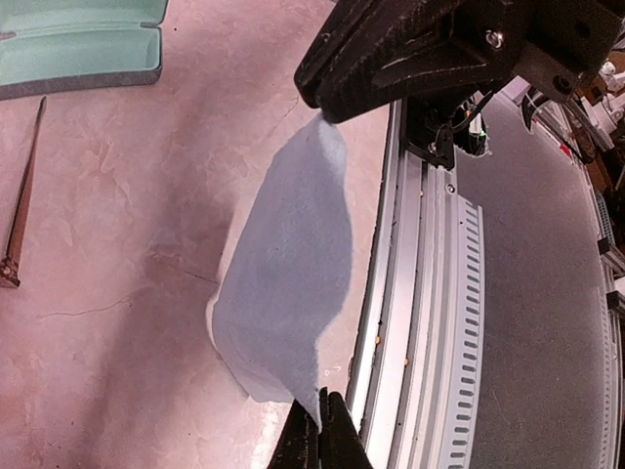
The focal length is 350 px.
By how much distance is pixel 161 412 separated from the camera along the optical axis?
166mm

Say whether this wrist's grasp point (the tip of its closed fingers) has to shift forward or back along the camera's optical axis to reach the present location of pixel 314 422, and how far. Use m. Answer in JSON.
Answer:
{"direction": "back", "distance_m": 0.019}

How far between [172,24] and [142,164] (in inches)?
6.73

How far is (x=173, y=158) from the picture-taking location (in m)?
0.229

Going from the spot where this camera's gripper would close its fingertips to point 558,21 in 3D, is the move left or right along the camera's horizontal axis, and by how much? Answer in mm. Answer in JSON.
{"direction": "right", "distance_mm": 77}

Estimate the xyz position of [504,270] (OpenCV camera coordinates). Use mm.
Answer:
(207, 38, 335)

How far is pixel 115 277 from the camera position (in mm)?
184

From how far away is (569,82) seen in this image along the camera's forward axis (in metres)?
0.087

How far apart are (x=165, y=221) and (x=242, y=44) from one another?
0.677 ft

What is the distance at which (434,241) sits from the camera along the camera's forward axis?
0.305m

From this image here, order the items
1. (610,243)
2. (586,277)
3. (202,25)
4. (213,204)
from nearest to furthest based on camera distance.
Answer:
(213,204), (202,25), (586,277), (610,243)

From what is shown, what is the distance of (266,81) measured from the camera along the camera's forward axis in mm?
296

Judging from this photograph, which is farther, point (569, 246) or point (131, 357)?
point (569, 246)

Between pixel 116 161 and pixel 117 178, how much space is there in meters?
0.014

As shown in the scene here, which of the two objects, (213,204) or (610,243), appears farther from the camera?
(610,243)

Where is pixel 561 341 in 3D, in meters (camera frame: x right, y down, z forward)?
(0.311, 0.133, 0.342)

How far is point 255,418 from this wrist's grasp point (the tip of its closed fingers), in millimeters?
117

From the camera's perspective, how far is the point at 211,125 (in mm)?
253

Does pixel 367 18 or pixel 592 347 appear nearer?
pixel 367 18

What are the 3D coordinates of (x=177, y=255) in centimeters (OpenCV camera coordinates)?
(-8.6, 1.3, 20.6)

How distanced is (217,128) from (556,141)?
699 millimetres

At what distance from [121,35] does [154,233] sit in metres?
0.195

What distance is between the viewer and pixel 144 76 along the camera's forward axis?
0.753 feet

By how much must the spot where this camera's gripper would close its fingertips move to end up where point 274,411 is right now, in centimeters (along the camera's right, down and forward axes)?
(-2.5, 5.9, 10.0)

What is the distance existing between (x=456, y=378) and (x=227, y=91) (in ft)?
1.023

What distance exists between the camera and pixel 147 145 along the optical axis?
0.224 metres

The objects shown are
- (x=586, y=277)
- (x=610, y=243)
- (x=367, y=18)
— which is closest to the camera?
(x=367, y=18)
